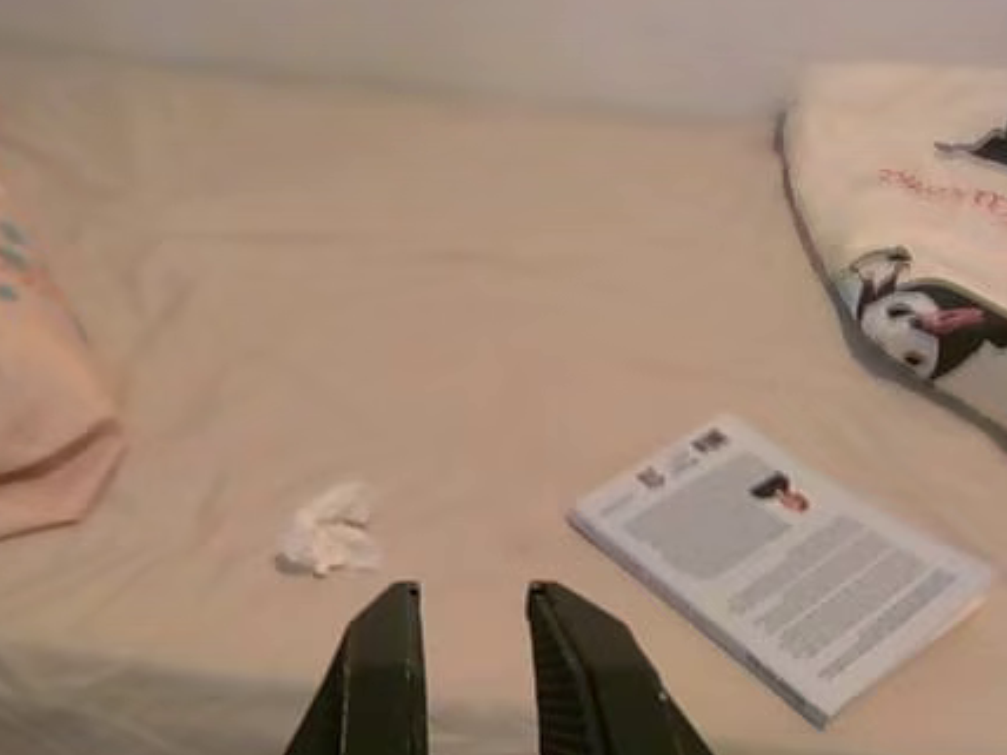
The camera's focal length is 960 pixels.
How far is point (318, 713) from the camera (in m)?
0.09
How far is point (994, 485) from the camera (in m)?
0.64
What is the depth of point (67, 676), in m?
0.52
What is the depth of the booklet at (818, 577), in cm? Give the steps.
Physical size ~ 19.3 cm
Opposite edges: (665, 452), (911, 653)
Size in pixels = sqrt((911 - 665)**2 + (653 - 452)**2) = 318 px
Depth = focal length * physical size / size in pixels = 960 * 19.3 / 318 = 58.3 cm
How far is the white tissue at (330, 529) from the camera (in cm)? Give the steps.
Physical size ~ 5.1 cm
Opposite edges: (283, 535), (364, 525)
Size in pixels = sqrt((364 - 283)**2 + (535 - 525)**2) = 82 px
Depth = focal length * physical size / size in pixels = 960 * 5.1 / 82 = 59.7 cm
